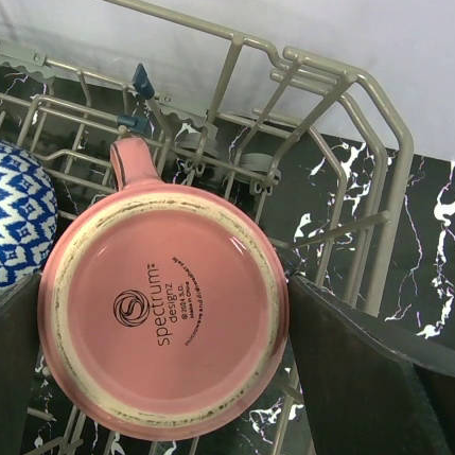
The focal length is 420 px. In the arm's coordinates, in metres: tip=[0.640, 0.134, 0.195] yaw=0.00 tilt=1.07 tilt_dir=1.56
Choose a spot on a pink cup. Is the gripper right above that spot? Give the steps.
Pink cup: at (163, 298)
Spot straight below the gripper: (164, 285)
Offset right in the image ≈ -0.001 m
Offset up in the image ≈ -0.005 m
Image right, in the arm's axes = (cos(yaw), sin(yaw)) = (cos(0.00), sin(0.00)) = (1.000, 0.000)
Image up, in the arm's axes = (-sin(yaw), cos(yaw)) = (0.000, 1.000)
Move = offset right × image right + offset up × image up = -0.001 × (1.000, 0.000) + (-0.005) × (0.000, 1.000) = (-0.001, -0.005) m
Target = tip + move = (0.640, 0.134) + (-0.001, -0.005) = (0.639, 0.129) m
Distance to move = √((-0.001)² + (-0.005)²) = 0.005 m
Lined up (within 0.02 m)? 0.005 < 0.02, so yes
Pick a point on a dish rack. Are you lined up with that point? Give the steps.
Dish rack: at (321, 77)
Spot straight below the gripper: (164, 285)
Offset right in the image ≈ 0.073 m
Offset up in the image ≈ 0.097 m
Image right, in the arm's axes = (cos(yaw), sin(yaw)) = (cos(0.00), sin(0.00)) = (1.000, 0.000)
Image up, in the arm's axes = (-sin(yaw), cos(yaw)) = (0.000, 1.000)
Move = offset right × image right + offset up × image up = 0.073 × (1.000, 0.000) + 0.097 × (0.000, 1.000) = (0.073, 0.097) m
Target = tip + move = (0.640, 0.134) + (0.073, 0.097) = (0.713, 0.231) m
Distance to move = √(0.073² + 0.097²) = 0.121 m
Lined up (within 0.02 m)? 0.121 ≥ 0.02, so no
